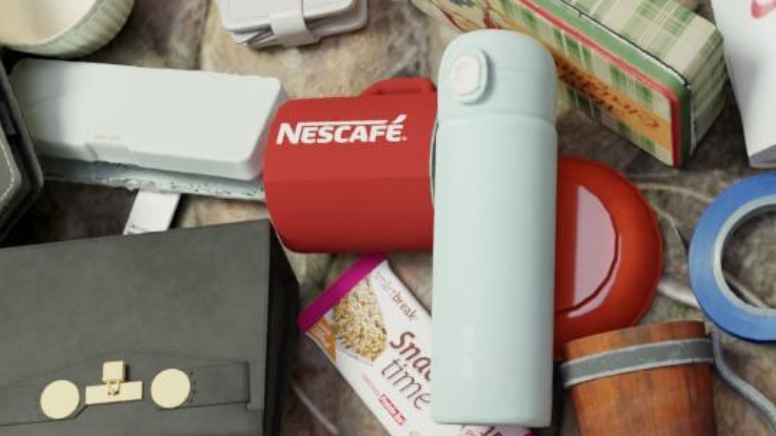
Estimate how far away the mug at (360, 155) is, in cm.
76.5
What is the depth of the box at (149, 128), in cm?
81.5
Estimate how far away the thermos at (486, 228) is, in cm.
70.0
